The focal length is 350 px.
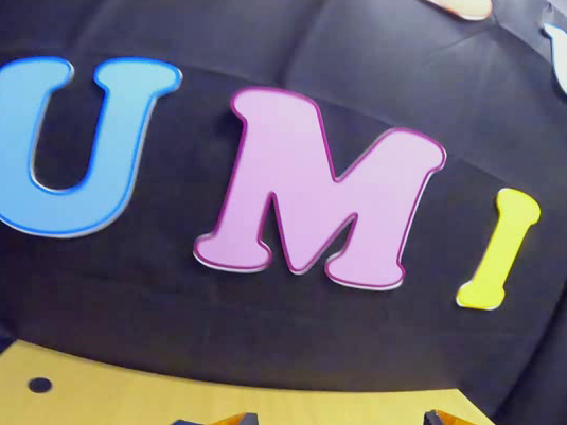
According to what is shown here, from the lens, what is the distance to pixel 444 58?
1.532ft

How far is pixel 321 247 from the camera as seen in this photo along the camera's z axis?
49.2cm

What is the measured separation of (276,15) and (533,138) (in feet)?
1.845

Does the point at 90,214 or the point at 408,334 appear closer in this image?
the point at 90,214

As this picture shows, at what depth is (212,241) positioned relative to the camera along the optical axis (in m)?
0.458

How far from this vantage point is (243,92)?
0.418m

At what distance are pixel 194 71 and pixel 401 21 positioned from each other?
320 millimetres

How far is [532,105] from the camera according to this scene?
0.528m

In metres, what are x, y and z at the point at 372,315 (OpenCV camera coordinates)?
(0.154, 0.204, 0.552)

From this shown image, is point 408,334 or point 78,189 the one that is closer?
point 78,189

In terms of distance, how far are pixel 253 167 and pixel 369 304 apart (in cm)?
32.4

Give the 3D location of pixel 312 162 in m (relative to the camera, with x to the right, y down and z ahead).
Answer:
(0.037, -0.078, 0.457)

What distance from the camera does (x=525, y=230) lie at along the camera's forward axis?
590 mm

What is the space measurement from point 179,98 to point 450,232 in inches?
19.67

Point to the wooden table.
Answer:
[71,408]

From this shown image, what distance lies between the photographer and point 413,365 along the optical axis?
0.617 meters

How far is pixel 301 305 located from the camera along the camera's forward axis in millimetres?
515
